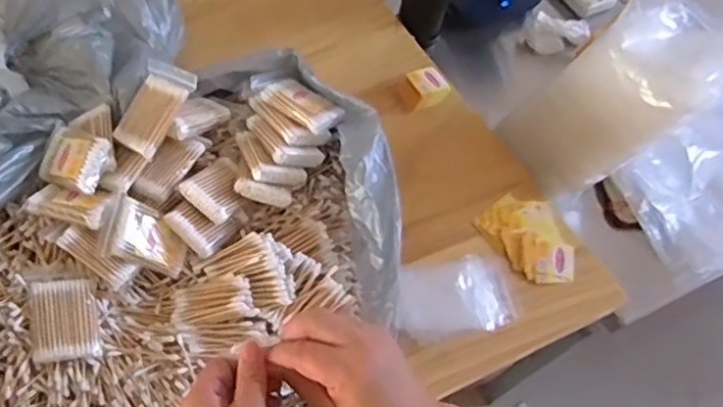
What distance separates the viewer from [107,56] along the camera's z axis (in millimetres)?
639

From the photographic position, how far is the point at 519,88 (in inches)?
44.51

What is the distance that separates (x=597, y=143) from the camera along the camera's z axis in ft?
2.609

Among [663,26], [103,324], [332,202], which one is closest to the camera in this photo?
[103,324]

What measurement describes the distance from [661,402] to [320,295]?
3.077 feet

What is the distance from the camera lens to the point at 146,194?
1.953 feet

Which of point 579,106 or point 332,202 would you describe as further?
point 579,106

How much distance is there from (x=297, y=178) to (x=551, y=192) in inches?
15.27

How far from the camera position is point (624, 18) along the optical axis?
736 mm

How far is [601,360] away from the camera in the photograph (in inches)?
50.61

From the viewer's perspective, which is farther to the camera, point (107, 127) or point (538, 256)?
point (538, 256)

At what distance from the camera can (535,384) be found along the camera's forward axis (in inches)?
48.84

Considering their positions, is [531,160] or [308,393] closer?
[308,393]

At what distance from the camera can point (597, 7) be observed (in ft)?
3.590

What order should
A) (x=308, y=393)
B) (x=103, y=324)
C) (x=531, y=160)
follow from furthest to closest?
(x=531, y=160), (x=103, y=324), (x=308, y=393)

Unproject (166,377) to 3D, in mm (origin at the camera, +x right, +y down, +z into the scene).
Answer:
(-181, 161, 563)

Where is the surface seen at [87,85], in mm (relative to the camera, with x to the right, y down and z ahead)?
(-279, -121, 619)

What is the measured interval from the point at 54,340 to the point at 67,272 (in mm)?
73

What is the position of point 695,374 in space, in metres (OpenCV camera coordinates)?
(0.606, 0.323, 1.325)

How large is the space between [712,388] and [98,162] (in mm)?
1223

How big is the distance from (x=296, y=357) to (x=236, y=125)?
312 mm

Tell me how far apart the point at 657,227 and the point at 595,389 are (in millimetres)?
512

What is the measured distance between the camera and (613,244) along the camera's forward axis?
0.884 meters
